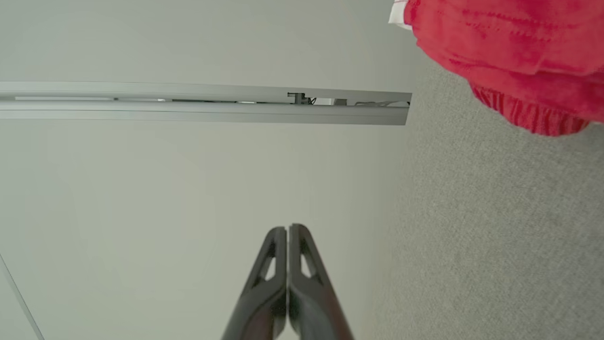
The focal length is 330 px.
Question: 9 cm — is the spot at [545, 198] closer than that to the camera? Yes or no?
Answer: no

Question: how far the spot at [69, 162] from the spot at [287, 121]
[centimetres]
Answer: 51.0 cm

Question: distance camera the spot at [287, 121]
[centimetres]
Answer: 69.3 cm

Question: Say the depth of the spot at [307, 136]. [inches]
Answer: 28.2 in

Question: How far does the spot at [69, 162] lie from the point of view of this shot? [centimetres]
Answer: 73.2 cm

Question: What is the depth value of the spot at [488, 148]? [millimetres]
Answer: 231 mm

